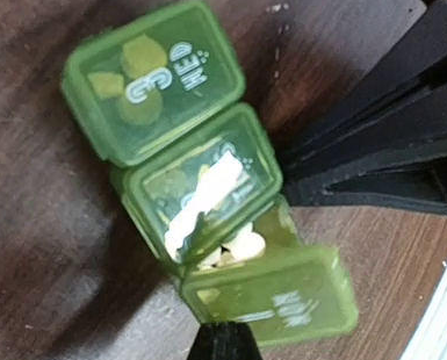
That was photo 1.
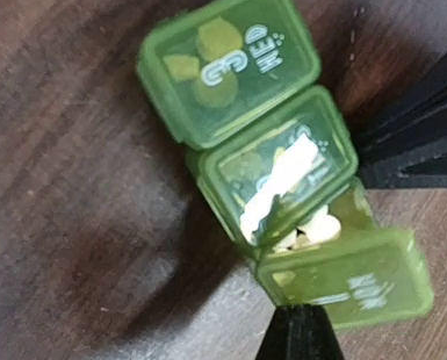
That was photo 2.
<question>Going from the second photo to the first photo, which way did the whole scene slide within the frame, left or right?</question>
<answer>left</answer>
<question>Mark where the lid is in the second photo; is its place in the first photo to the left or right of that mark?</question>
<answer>left</answer>
